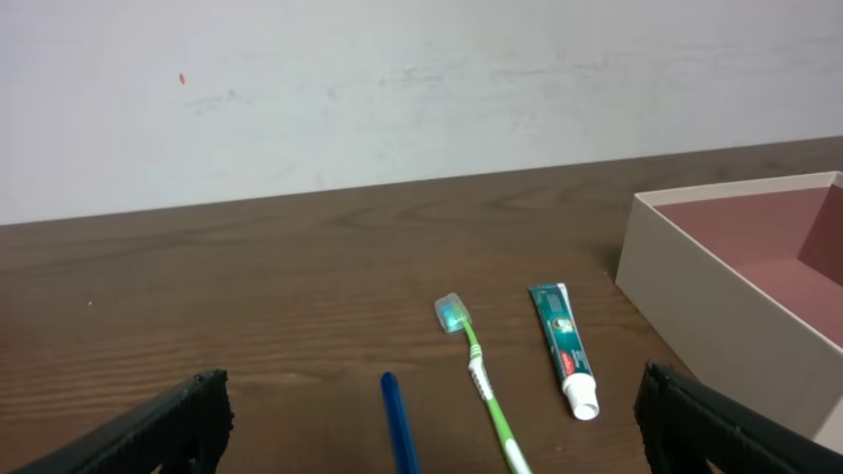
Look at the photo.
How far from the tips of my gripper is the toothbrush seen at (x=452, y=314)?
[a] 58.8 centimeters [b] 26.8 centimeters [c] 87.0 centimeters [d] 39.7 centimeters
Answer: [b] 26.8 centimeters
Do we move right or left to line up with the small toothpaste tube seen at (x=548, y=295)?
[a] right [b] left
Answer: [a] right
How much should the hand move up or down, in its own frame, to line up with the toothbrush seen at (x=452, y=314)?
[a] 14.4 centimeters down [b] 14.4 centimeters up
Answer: [a] 14.4 centimeters down
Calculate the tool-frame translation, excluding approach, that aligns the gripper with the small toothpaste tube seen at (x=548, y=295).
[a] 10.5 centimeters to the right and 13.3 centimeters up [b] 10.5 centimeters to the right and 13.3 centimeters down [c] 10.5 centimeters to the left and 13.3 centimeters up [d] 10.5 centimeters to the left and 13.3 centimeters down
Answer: [b] 10.5 centimeters to the right and 13.3 centimeters down
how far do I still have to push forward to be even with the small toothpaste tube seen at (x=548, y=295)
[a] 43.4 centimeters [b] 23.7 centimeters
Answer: [b] 23.7 centimeters
